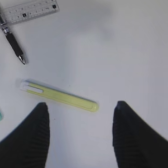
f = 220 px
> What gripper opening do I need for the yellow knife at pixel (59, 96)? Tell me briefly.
roughly 1.7 cm
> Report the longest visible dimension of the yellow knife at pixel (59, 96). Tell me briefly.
12.9 cm, roughly.
